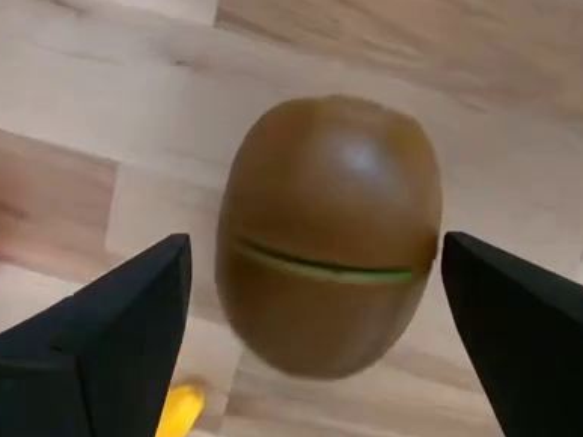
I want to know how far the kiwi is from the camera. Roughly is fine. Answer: Its depth is about 97 millimeters.
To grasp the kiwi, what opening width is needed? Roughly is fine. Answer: The kiwi: about 48 millimeters.
